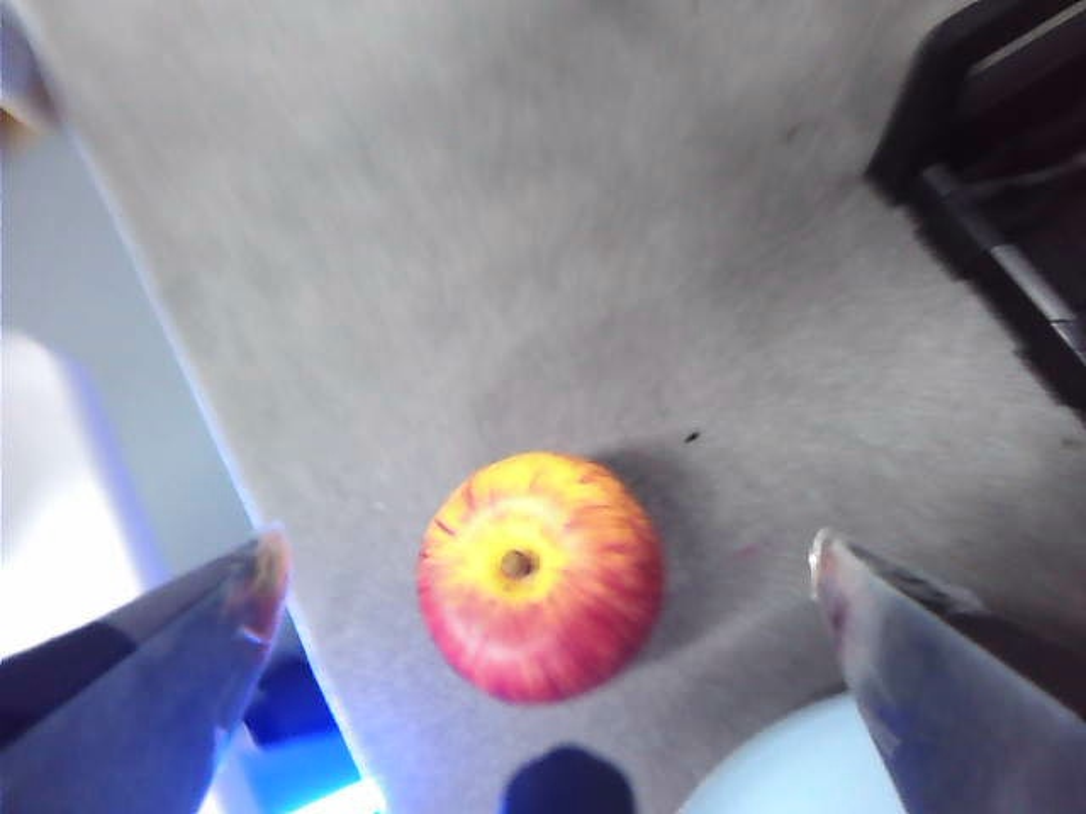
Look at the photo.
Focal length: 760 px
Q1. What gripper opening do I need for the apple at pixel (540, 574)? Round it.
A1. ~7 centimeters

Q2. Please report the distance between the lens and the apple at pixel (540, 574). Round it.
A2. ~20 centimeters

